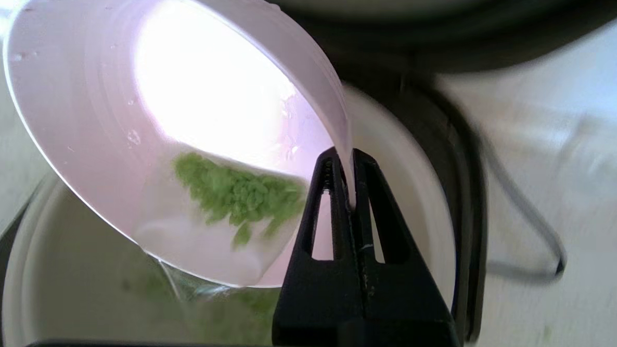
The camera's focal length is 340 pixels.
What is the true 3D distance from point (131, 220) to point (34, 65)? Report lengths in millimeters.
I'd say 75 mm.
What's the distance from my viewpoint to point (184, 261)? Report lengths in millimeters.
165 mm or so.
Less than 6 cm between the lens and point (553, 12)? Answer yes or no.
No.
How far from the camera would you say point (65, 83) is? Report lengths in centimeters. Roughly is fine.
Maybe 13 cm.
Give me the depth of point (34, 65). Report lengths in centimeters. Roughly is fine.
The depth is 12 cm.
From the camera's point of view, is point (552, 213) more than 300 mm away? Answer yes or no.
Yes.
